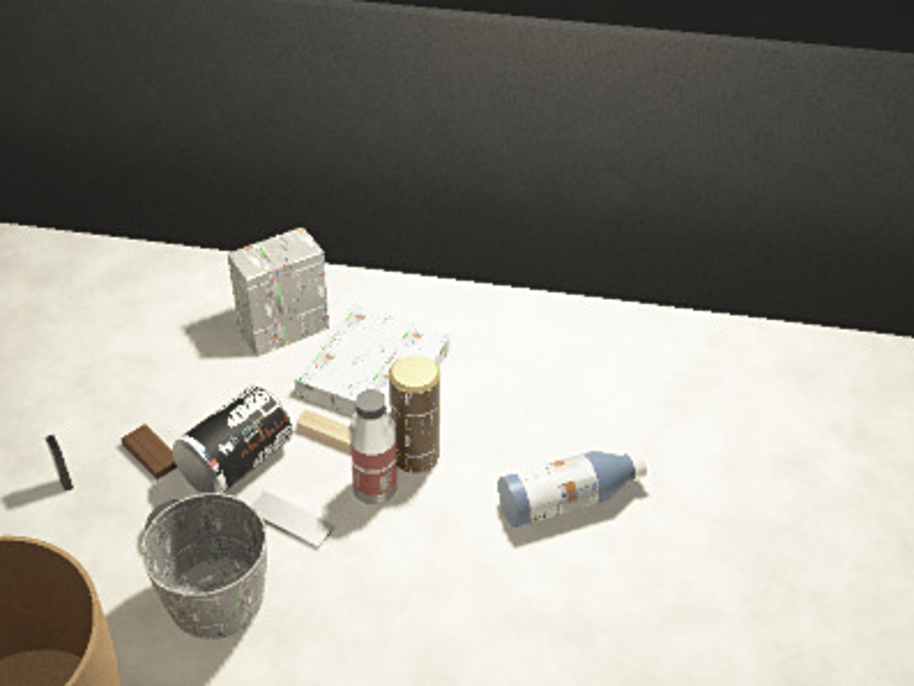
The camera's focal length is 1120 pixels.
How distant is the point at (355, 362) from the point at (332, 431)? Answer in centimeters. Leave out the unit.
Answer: 10
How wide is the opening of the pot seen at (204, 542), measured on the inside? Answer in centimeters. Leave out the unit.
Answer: 11
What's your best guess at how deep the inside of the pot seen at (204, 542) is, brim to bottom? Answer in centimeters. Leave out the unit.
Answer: 9
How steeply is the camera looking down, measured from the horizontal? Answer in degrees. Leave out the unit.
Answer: 44
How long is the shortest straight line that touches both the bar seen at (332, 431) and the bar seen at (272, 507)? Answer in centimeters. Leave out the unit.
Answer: 9
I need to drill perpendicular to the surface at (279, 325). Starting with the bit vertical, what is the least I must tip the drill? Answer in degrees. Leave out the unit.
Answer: 90
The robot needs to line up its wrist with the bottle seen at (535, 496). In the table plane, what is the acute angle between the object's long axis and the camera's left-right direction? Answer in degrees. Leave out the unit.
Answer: 21
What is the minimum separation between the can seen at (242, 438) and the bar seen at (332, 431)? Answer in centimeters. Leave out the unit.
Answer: 2
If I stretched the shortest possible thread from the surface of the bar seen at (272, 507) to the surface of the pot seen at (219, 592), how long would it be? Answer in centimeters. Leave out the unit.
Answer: 5
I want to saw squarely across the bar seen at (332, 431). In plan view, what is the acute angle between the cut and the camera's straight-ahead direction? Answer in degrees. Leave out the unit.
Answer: 26
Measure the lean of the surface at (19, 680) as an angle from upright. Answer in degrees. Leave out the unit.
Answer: 90
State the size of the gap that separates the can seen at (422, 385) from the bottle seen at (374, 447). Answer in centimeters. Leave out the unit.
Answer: 1
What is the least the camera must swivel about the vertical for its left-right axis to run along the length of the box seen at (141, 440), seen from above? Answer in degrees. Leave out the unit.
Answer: 45
